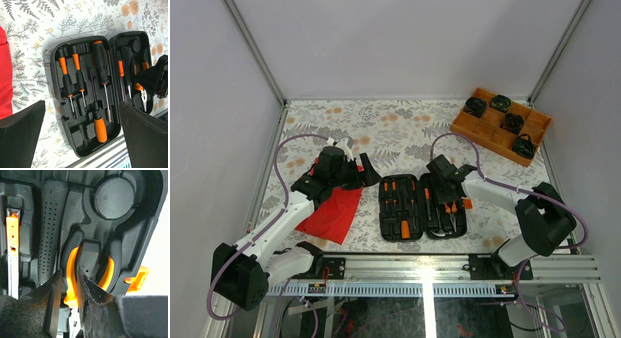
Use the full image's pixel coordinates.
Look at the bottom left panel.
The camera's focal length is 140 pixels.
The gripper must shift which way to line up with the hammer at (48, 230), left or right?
Left.
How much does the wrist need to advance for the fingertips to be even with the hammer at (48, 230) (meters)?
Around 0.019 m.
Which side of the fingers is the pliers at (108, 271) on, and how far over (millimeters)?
Right by 38 mm.
